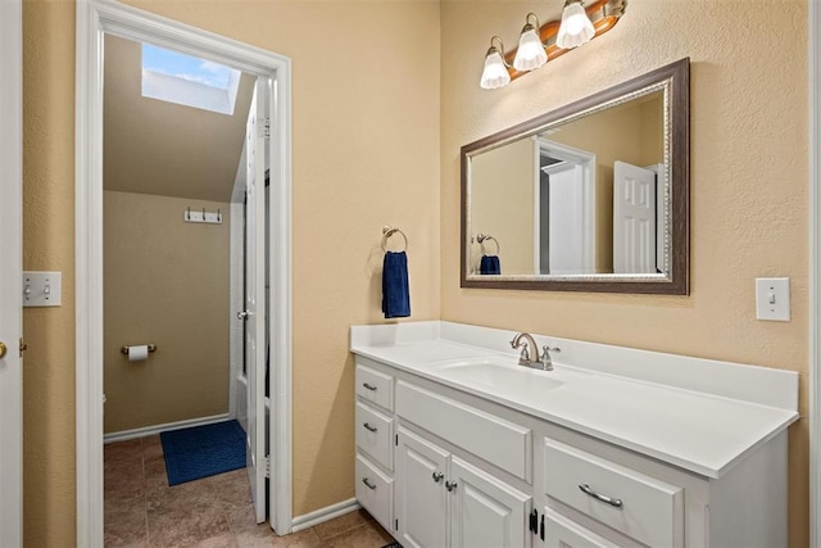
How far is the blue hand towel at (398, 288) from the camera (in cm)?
208.6
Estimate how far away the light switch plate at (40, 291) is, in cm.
140.3
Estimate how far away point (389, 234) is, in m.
2.178
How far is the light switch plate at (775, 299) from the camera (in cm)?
116.3
